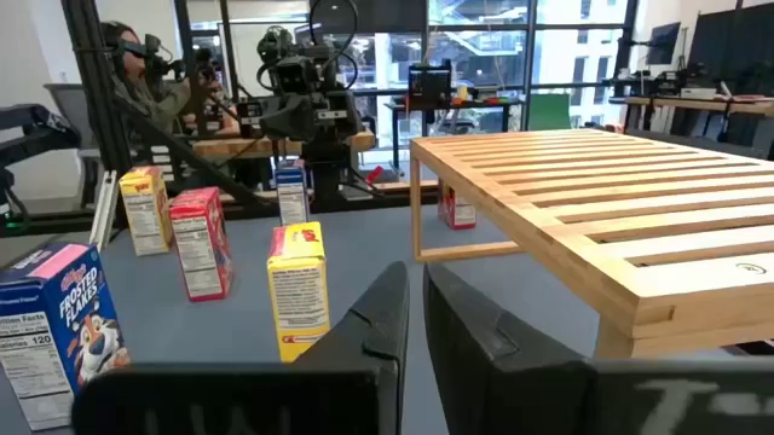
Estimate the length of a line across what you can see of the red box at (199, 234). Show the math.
Real size ≈ 13.2 cm
Endpoints: (191, 189), (211, 299)
Apparent size = √((211 - 191)² + (299 - 189)²) = 112 px
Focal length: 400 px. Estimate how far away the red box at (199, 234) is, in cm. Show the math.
Depth = focal length × real size / apparent size = 400 × 13.2 / 112 = 47.1 cm
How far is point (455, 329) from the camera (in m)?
0.075
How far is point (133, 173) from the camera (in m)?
0.578
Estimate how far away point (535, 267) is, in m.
0.528
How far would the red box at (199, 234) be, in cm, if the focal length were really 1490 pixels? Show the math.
Depth = focal length × real size / apparent size = 1490 × 13.2 / 112 = 175.6 cm
